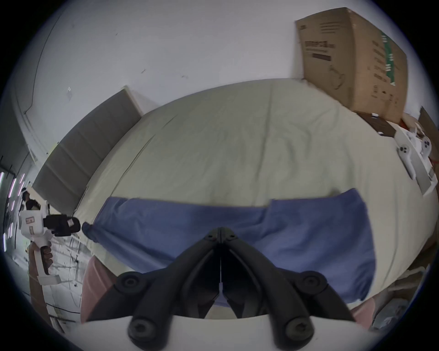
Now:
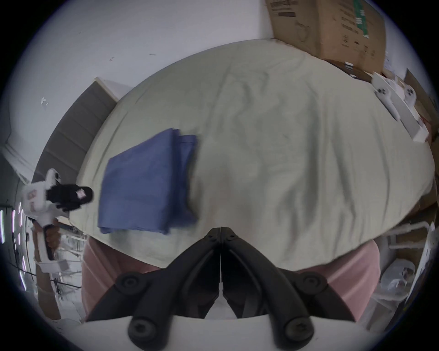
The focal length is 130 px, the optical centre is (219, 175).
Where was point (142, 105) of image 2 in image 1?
[172, 132]
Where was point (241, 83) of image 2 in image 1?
[284, 139]
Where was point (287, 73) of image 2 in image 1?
[326, 133]
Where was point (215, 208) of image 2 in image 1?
hidden
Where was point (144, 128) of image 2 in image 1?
[176, 166]
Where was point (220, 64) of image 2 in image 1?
[259, 107]
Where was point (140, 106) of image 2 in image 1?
[170, 133]
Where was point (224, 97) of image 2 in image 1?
[269, 155]
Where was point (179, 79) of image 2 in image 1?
[215, 114]
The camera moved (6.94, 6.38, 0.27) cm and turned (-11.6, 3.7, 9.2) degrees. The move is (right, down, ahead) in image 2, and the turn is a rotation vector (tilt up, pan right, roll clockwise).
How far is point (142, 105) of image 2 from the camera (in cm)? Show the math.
Same point in image 1: (172, 132)
Lens distortion: too large to triangulate
Estimated depth ≈ 43.5 cm
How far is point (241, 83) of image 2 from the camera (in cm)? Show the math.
Same point in image 1: (284, 139)
Lens distortion: too large to triangulate
Estimated depth ≈ 27.4 cm
